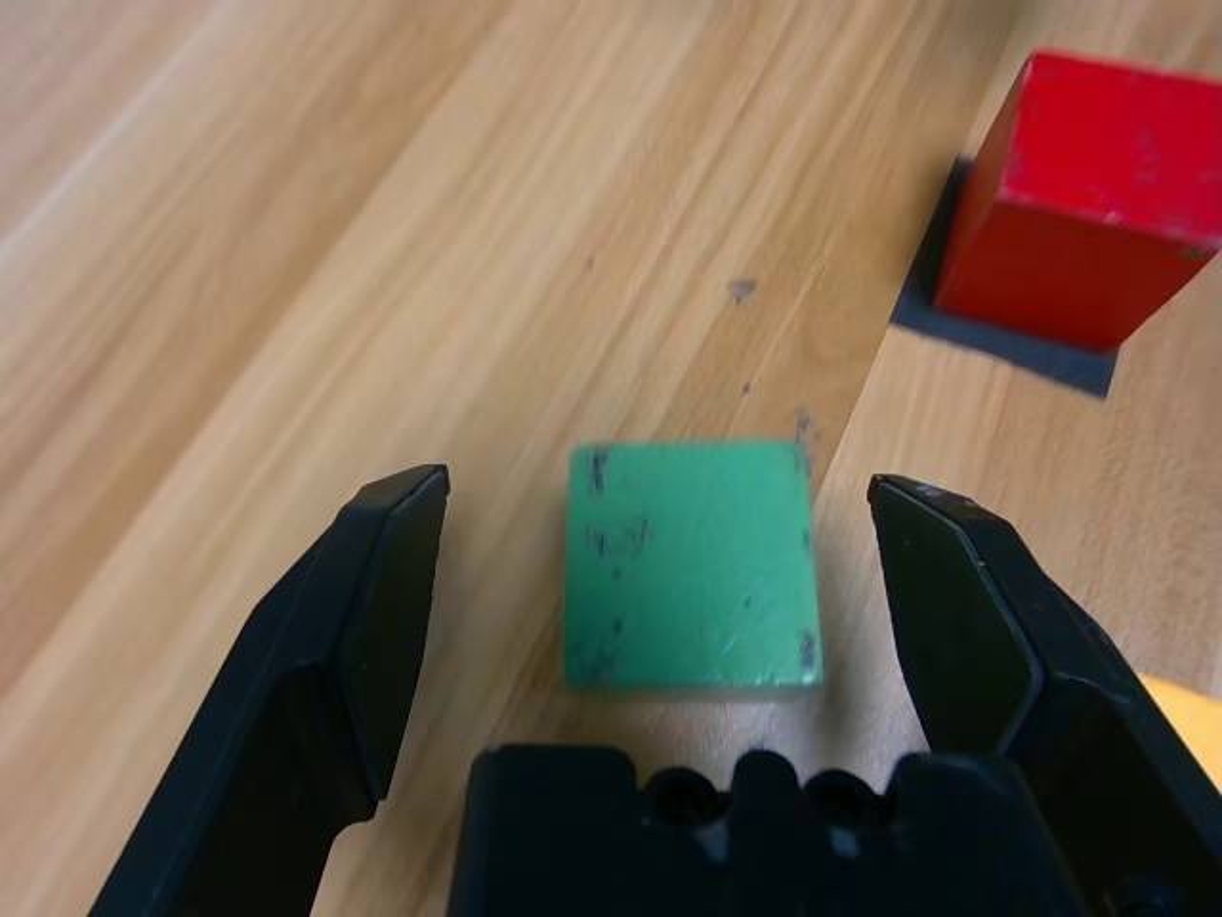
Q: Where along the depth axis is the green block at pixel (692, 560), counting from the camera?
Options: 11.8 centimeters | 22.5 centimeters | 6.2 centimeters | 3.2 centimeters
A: 11.8 centimeters
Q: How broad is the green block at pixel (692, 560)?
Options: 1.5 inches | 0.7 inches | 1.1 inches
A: 1.5 inches
